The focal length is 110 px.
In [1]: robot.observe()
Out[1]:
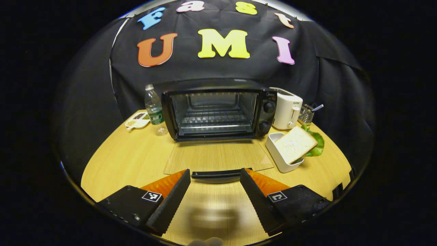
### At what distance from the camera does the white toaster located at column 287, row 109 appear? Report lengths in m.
0.333

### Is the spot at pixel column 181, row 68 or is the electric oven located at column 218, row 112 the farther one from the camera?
spot at pixel column 181, row 68

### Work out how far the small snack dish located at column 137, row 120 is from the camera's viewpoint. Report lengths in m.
0.440

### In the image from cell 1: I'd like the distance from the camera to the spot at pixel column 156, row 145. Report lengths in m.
0.338

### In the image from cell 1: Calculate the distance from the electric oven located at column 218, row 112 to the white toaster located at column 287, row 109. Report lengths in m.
0.272

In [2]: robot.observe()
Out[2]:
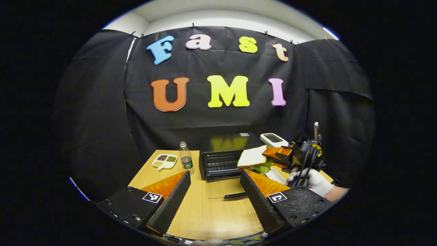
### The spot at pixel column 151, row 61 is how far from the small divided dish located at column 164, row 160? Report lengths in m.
0.874

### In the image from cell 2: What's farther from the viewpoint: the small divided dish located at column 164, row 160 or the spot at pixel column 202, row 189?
small divided dish located at column 164, row 160

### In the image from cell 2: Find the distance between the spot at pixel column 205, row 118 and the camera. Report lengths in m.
0.817

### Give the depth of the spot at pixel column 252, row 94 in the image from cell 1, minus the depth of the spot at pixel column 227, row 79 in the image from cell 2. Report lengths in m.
-0.486

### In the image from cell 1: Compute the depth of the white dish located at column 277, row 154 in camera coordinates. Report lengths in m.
0.251

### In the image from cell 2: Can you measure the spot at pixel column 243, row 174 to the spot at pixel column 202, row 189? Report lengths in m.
0.398

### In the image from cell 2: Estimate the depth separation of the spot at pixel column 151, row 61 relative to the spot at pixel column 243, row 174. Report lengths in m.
0.489

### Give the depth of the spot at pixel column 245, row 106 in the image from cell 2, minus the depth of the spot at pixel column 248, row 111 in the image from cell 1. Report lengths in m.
0.486

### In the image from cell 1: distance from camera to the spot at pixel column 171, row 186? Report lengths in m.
0.088

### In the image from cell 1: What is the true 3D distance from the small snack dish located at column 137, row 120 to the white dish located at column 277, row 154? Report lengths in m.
0.605

